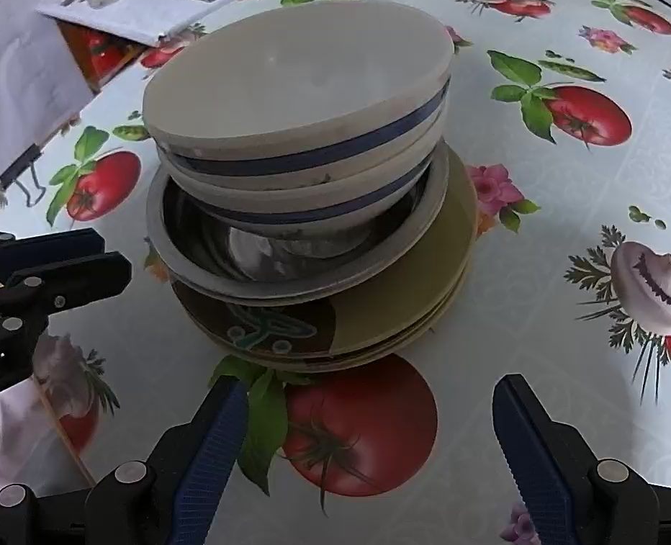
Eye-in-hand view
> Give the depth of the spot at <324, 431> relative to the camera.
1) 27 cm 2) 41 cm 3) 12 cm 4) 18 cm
4
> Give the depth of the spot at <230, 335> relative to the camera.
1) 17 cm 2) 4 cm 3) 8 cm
1
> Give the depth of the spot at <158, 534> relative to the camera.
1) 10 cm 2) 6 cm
2
